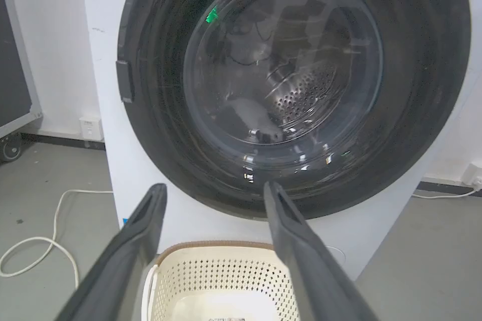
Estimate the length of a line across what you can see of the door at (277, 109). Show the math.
Actual size: about 48.5 cm
Opposite edges: (126, 109), (452, 109)
Size in pixels = 452 - 126 = 326 px
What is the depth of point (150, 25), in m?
0.34
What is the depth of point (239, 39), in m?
0.39
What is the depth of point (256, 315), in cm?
55.5
